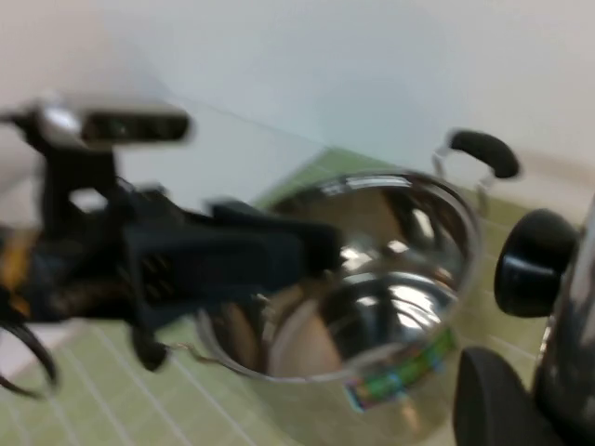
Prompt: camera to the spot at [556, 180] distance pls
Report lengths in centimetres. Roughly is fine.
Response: The depth is 56 centimetres.

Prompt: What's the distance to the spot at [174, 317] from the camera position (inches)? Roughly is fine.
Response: Somewhere near 10 inches.

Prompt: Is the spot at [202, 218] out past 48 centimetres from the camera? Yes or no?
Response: No

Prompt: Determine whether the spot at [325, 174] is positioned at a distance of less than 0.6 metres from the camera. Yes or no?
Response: No

